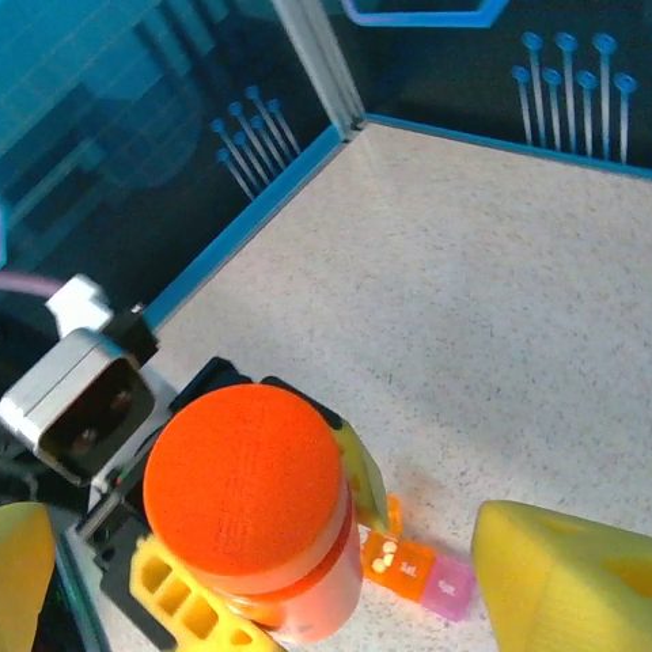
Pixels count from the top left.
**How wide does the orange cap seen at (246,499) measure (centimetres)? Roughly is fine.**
5

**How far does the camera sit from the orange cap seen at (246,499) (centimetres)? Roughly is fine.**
12

